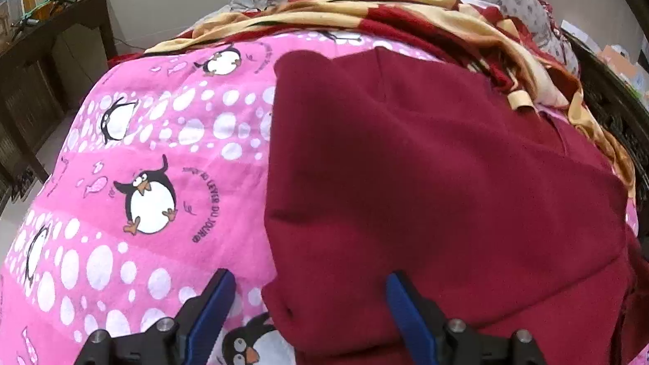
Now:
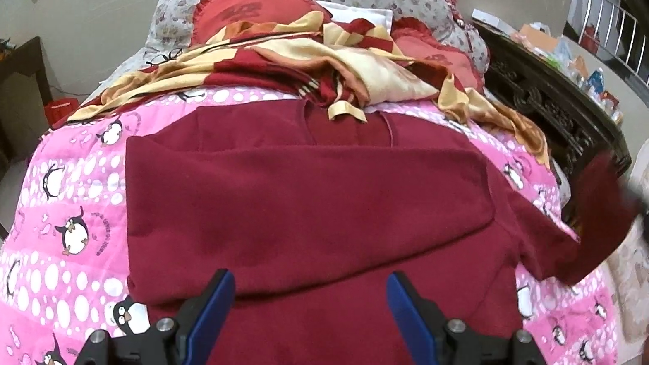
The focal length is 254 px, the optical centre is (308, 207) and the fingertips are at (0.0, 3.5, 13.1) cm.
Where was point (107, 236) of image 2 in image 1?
[213, 210]
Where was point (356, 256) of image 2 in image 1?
[552, 279]
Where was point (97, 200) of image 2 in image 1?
[195, 149]
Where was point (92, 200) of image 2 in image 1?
[185, 149]
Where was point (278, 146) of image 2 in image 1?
[488, 126]
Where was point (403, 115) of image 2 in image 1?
[564, 123]
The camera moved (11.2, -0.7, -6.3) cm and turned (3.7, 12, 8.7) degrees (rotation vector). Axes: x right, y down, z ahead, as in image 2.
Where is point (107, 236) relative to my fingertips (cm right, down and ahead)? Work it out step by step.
In image 1: (213, 210)
Lens distortion: too large to triangulate
Depth by eye ≈ 18.3 cm
Right of the camera ≈ -19.0 cm
Down from the camera ≈ 2.8 cm
Offset = (right, down, depth) − fingertips = (-19.0, 2.8, 18.3) − (0.0, 3.5, 13.1) = (-19.0, -0.7, 5.2) cm
If I closed now, would that point be between the fingertips? no
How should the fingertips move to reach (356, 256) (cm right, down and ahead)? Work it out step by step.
In image 1: (552, 279)
Lens distortion: too large to triangulate
Depth by eye ≈ 20.3 cm
Right of the camera = (x − centre x) × depth ÷ focal length = (356 − 308) × 20.3 ÷ 254 = 3.8 cm
Down from the camera = (y − centre y) × depth ÷ focal length = (256 − 207) × 20.3 ÷ 254 = 3.9 cm
Offset = (right, down, depth) − fingertips = (3.8, 3.9, 20.3) − (0.0, 3.5, 13.1) = (3.8, 0.4, 7.2) cm
If I closed now, would that point be between the fingertips? no
